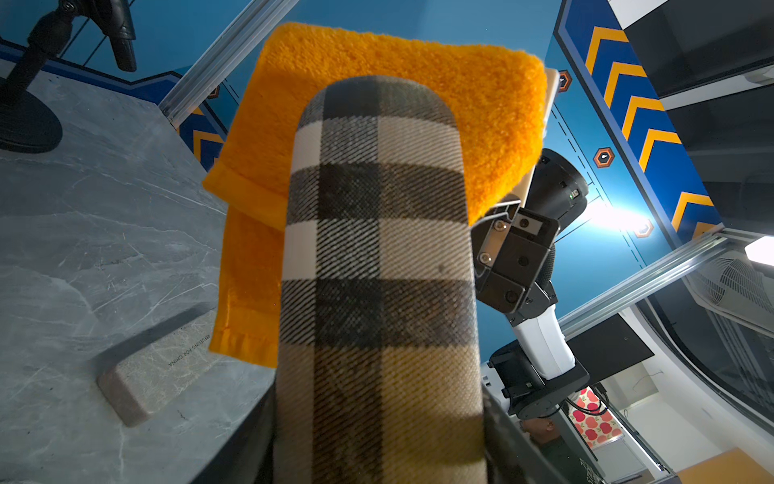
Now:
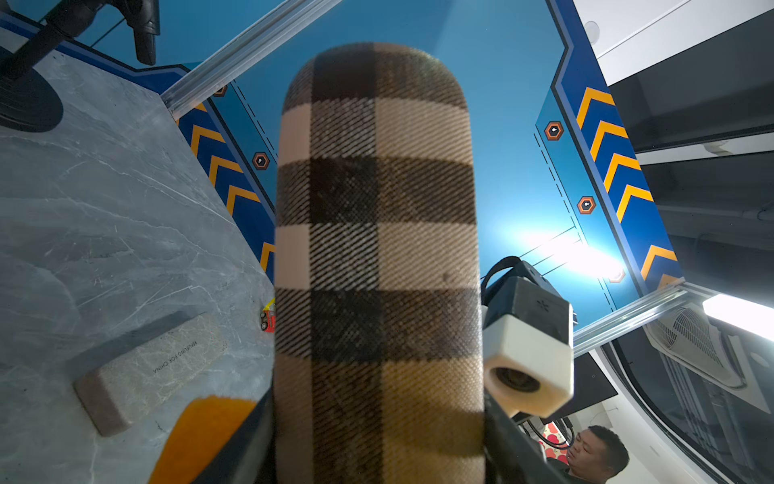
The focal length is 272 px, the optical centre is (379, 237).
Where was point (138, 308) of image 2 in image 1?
[152, 308]
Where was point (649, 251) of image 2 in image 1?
[680, 198]
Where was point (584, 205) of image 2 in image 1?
[601, 157]
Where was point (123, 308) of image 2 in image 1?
[138, 309]
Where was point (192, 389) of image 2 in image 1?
[211, 379]
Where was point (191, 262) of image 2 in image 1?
[201, 261]
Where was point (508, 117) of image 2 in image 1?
hidden
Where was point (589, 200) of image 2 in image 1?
[607, 152]
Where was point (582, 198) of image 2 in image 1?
[598, 151]
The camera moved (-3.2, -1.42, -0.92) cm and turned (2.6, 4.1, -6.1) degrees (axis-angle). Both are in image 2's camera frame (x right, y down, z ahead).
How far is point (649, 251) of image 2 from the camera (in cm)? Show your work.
In image 1: (680, 198)
Lens distortion: small
Without the rotation = (680, 198) rotated by (-2.6, -4.1, 6.1) degrees = (641, 242)
Shift in y = 242 − 251 = -9 px, too small to triangulate
Depth ≈ 68.6 cm
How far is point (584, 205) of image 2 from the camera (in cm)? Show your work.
In image 1: (601, 157)
Lens distortion: small
Without the rotation = (601, 157) rotated by (-2.6, -4.1, 6.1) degrees = (574, 196)
Shift in x = 574 − 584 = -10 px
Pixels from centre = 574 − 379 = 195 px
Depth = (focal length × move right − pixels from centre × move ahead) ÷ shift = (272 × (-3.2) − 195 × (-0.92)) ÷ (-10) = (-870.4 − (-179.4)) ÷ (-10) = -691 ÷ (-10) = 69.1 cm
